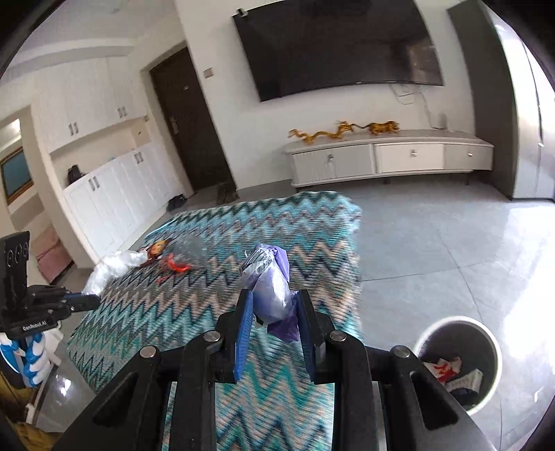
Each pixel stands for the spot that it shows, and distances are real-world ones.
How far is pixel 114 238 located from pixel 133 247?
0.833 feet

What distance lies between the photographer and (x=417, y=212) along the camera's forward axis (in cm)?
109.5

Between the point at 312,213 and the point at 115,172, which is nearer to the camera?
the point at 312,213

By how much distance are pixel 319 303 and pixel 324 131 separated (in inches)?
60.74

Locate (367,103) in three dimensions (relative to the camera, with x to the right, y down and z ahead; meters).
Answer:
(0.734, -1.076, 1.290)

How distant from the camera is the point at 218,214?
60.8cm

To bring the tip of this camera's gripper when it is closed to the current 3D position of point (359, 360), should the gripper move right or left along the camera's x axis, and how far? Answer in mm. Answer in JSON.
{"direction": "right", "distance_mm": 30}

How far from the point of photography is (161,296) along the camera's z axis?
0.372m

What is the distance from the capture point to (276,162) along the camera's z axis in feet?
5.788

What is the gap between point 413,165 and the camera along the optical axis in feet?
4.117

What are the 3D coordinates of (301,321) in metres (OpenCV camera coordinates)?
(0.014, 0.040, 0.102)

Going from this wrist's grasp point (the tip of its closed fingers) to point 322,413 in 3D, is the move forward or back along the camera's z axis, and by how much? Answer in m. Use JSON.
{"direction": "forward", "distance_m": 0.025}

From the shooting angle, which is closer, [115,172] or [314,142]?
[314,142]

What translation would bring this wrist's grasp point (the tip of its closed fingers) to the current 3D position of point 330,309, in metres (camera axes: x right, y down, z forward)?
(0.071, 0.049, 0.126)

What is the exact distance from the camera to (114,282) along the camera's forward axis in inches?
18.23

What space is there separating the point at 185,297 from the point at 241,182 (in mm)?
1769

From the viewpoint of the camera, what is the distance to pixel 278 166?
5.838 ft

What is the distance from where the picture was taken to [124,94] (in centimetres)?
162.3

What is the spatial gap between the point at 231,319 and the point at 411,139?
64.52 inches

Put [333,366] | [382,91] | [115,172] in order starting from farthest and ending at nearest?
[115,172] → [382,91] → [333,366]

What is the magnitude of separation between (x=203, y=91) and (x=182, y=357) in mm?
2070

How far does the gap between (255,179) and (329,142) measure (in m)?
0.817

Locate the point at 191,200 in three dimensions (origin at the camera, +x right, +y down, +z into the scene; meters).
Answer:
(-1.041, -0.528, 2.536)

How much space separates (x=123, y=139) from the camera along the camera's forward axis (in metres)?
1.985

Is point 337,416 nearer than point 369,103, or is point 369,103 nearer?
point 337,416

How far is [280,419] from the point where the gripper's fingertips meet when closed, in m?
0.144

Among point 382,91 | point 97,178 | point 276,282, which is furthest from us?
point 97,178
